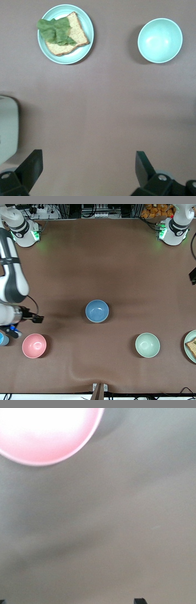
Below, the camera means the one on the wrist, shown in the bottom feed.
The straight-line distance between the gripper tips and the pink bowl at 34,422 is 0.21 metres.
